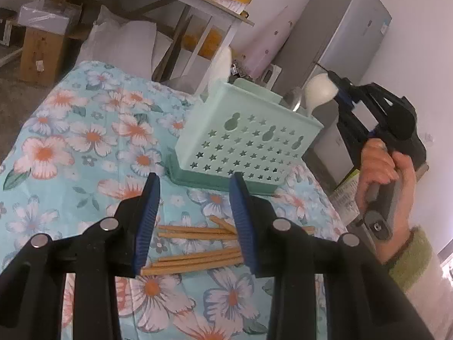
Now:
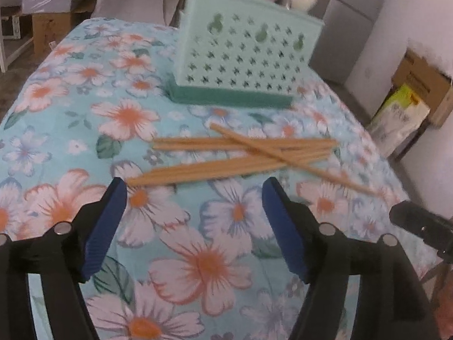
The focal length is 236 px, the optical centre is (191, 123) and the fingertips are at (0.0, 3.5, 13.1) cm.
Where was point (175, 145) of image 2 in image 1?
[177, 233]
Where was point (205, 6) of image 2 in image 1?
[227, 104]
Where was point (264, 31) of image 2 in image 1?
[272, 132]
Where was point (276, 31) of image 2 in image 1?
[281, 132]
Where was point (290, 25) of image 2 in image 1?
[295, 127]
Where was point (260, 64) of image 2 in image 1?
[259, 158]
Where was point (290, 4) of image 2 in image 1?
[304, 105]
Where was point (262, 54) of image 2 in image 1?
[263, 150]
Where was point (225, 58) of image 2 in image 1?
[231, 151]
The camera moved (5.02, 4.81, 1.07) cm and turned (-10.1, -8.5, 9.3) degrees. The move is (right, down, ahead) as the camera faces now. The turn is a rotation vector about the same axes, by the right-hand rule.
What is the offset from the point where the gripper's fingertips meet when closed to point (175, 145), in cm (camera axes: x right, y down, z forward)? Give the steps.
In image 1: (177, 233)
Lens distortion: small
Without the rotation = (177, 233) rotated by (10.1, 8.5, -9.3) degrees = (226, 184)
Shift in x = 226 − 175 = 51 px
Pixels from centre = 226 − 191 = 35 px
Depth = (focal length × move right − pixels from centre × move ahead) ÷ shift = (236 × 5.02 − 35 × 1.07) ÷ 51 = (1184.72 − 37.45) ÷ 51 = 1147.27 ÷ 51 = 22.5 cm
Right of the camera = (x − centre x) × depth ÷ focal length = (175 − 191) × 22.5 ÷ 236 = -1.5 cm
Down from the camera = (y − centre y) × depth ÷ focal length = (145 − 123) × 22.5 ÷ 236 = 2.1 cm
From the fingertips = (right, down, depth) − fingertips = (-1.5, 2.1, 22.5) − (0.0, 3.5, 13.1) = (-1.5, -1.4, 9.4) cm
Between the fingers? no
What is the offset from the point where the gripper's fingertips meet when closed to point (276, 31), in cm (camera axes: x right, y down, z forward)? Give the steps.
In image 1: (281, 132)
Lens distortion: too large to triangulate
Estimated depth ≈ 25.2 cm
Right of the camera ≈ 10.0 cm
Down from the camera ≈ -10.9 cm
From the fingertips = (right, down, depth) − fingertips = (10.0, -10.9, 25.2) − (0.0, 3.5, 13.1) = (10.0, -14.4, 12.1) cm
Between the fingers? no
